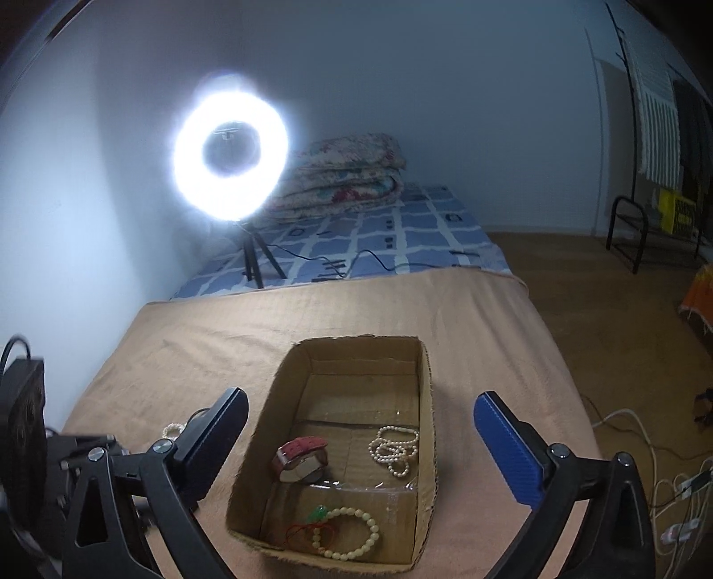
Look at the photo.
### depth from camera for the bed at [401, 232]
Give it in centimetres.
About 83 centimetres from the camera.

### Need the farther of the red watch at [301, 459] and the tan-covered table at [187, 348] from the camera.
The tan-covered table is more distant.

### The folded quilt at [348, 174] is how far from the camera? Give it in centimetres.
Roughly 100 centimetres.

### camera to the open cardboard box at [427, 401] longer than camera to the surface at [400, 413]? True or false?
false

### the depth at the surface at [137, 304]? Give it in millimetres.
Approximately 627 millimetres.

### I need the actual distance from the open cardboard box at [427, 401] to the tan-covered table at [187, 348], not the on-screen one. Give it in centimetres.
Looks like 48 centimetres.

